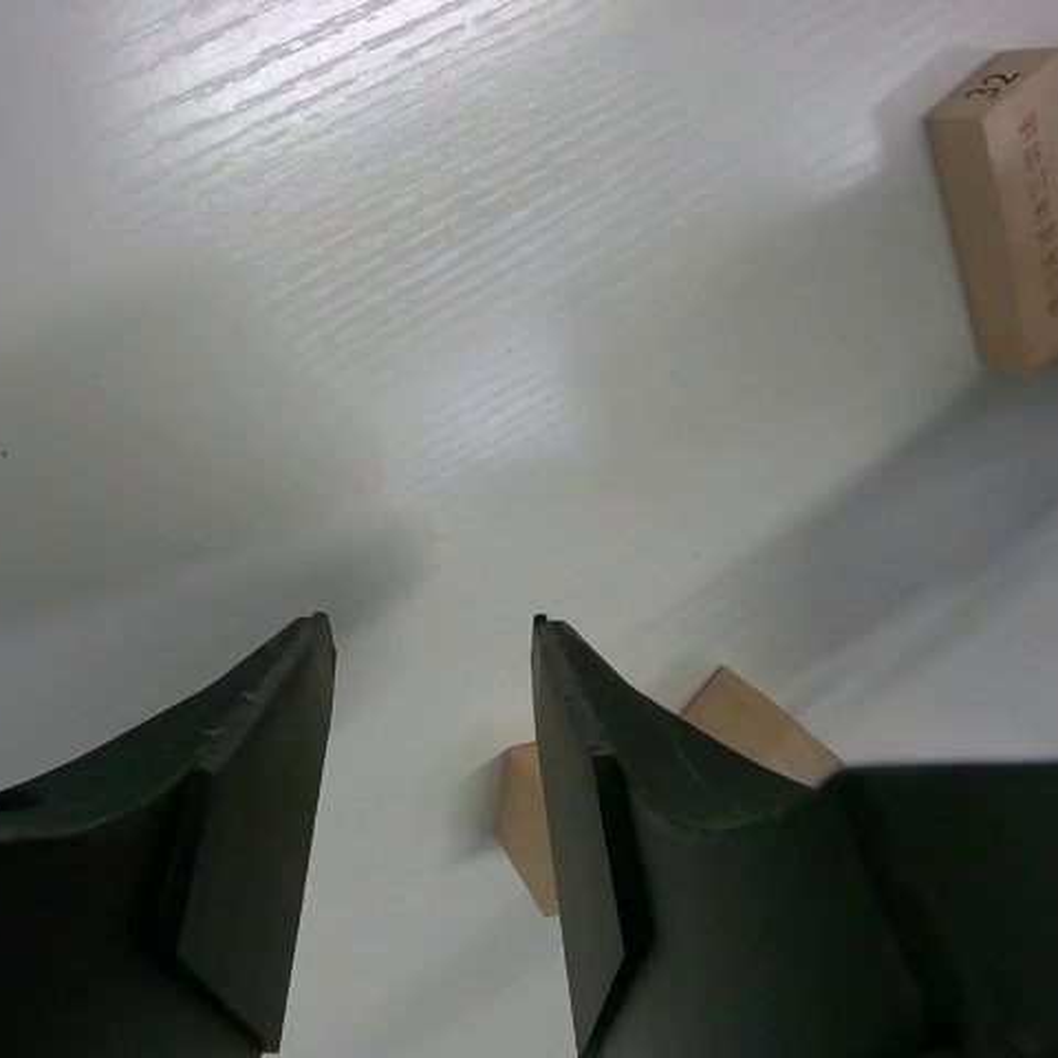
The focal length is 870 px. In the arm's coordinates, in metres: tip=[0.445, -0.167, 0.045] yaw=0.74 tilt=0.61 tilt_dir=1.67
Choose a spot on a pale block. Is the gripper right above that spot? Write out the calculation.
Pale block: pixel (1003, 131)
Spot straight below the gripper: (367, 558)
Offset right in the image ≈ 0.143 m
Offset up in the image ≈ 0.082 m
Image right, in the arm's axes = (cos(yaw), sin(yaw)) = (cos(0.74), sin(0.74)) = (0.738, 0.674)
Image up, in the arm's axes = (-sin(yaw), cos(yaw)) = (-0.674, 0.738)
Move = offset right × image right + offset up × image up = 0.143 × (0.738, 0.674) + 0.082 × (-0.674, 0.738) = (0.050, 0.157) m
New position = tip + move = (0.445, -0.167) + (0.050, 0.157) = (0.495, -0.010) m
Distance to move = √(0.050² + 0.157²) = 0.165 m
Lined up (within 0.02 m)? 0.165 ≥ 0.02, so no
